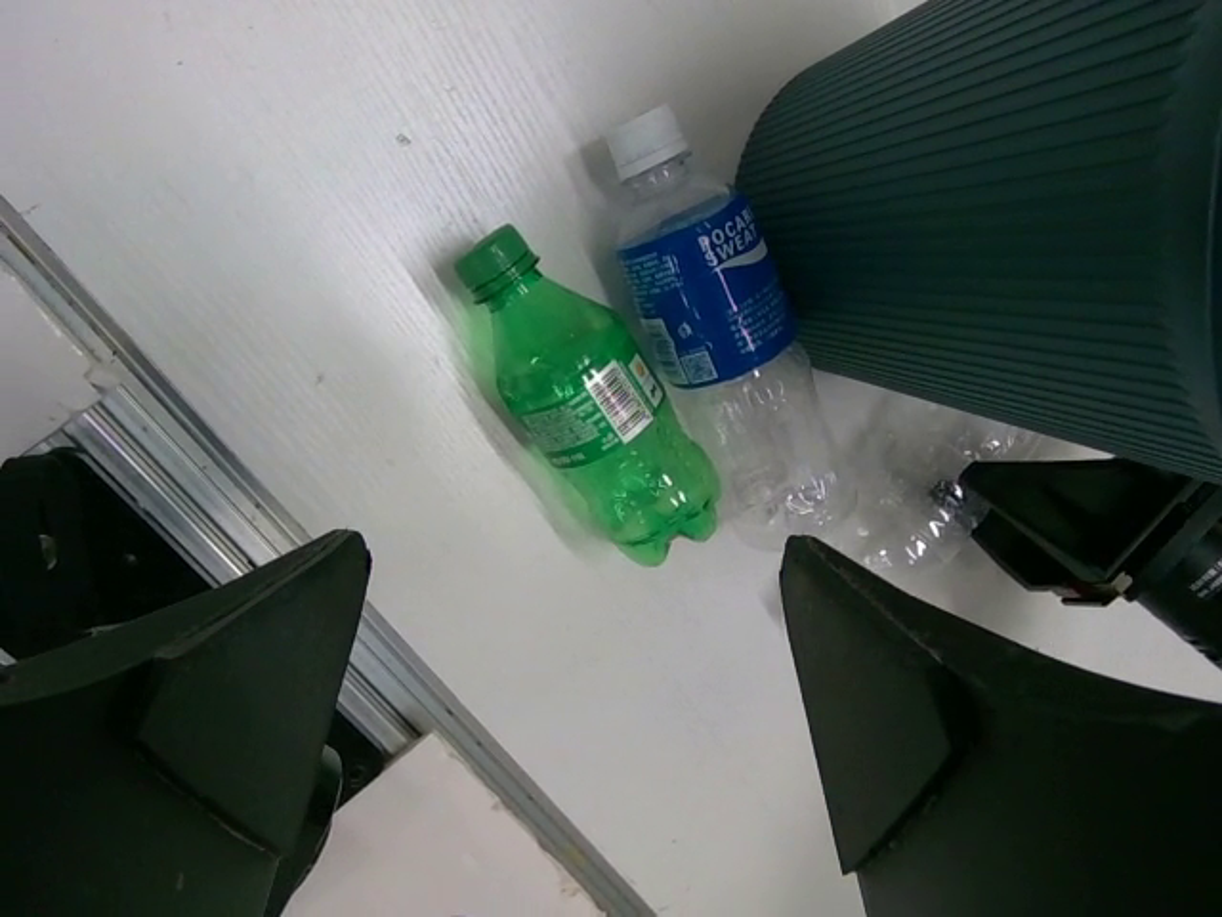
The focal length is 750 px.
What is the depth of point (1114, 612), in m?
0.563
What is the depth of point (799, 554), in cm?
13.9
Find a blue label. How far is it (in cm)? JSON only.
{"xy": [716, 335], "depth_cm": 32.0}
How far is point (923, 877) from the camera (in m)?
0.085
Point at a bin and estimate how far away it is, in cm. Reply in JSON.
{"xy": [1012, 209], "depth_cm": 21.6}
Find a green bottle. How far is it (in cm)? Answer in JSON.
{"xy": [581, 411], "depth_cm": 30.1}
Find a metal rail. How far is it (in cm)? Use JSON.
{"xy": [230, 554], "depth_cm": 31.5}
